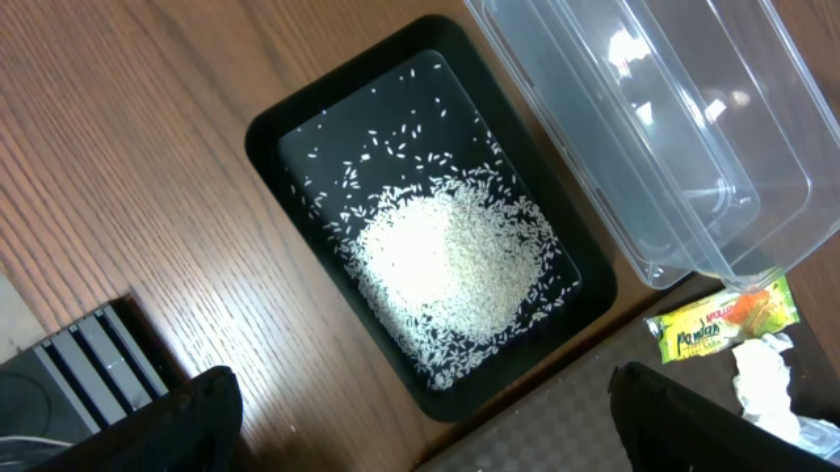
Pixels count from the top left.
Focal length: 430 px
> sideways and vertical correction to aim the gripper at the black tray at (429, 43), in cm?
0.5 centimeters right, 6.1 centimeters up.
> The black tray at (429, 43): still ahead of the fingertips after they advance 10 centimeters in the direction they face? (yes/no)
Yes.
